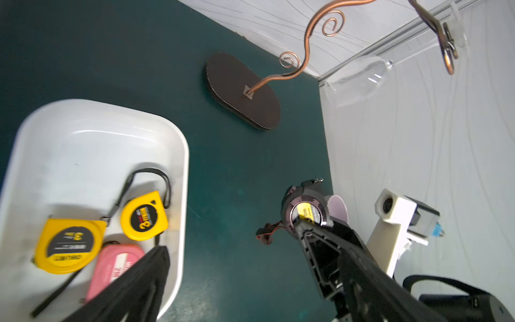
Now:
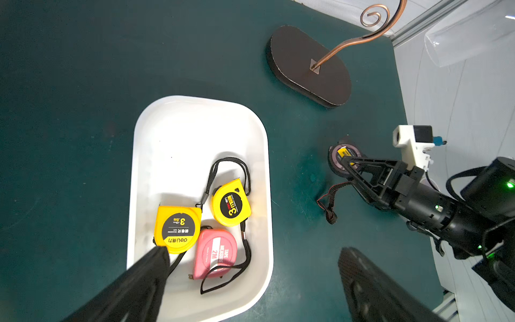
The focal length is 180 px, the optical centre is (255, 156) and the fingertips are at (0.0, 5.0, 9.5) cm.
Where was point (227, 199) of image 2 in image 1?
[139, 212]
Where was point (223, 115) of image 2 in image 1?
[142, 125]
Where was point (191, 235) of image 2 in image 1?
[87, 252]
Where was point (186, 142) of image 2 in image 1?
[98, 148]
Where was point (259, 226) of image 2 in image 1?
[173, 240]
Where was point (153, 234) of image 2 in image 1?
[34, 252]
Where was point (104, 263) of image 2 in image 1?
out of view
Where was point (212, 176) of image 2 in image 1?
[126, 188]
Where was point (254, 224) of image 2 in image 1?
[169, 238]
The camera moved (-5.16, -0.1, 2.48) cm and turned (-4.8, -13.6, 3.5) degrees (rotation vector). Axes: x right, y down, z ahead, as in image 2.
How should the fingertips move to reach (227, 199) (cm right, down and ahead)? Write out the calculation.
In image 1: (139, 212)
Lens distortion: small
With the camera's turn undone = (139, 212) rotated by (4.8, 13.6, -3.5) degrees = (197, 196)
Parallax in x = 197 - 227 = -30 px
Pixels from centre = 197 - 255 = -58 px
Depth = (focal length · move right - pixels from centre · move ahead) / parallax = (180 · (-5.16) - (-58) · 2.48) / (-30) = (-928.8 - (-143.84)) / (-30) = -784.96 / (-30) = 26.2 cm
Right of the camera ≈ -4.0 cm
Down from the camera ≈ 5.8 cm
Offset = (right, down, depth) - fingertips = (-4.0, 5.8, 26.2) - (0.0, 5.0, 9.5) = (-4.0, 0.8, 16.7) cm
Between the fingers? no
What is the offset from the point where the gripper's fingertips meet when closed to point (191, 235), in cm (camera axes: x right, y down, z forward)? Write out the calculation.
In image 1: (87, 252)
Lens distortion: small
With the camera's turn undone = (87, 252) rotated by (4.8, 13.6, -3.5) degrees = (162, 227)
Parallax in x = 162 - 191 = -29 px
Pixels from centre = 162 - 255 = -93 px
Depth = (focal length · move right - pixels from centre · move ahead) / parallax = (180 · (-5.16) - (-93) · 2.48) / (-29) = (-928.8 - (-230.64)) / (-29) = -698.16 / (-29) = 24.1 cm
Right of the camera ≈ -8.6 cm
Down from the camera ≈ 9.9 cm
Offset = (right, down, depth) - fingertips = (-8.6, 9.9, 24.1) - (0.0, 5.0, 9.5) = (-8.6, 4.9, 14.6) cm
Between the fingers? no
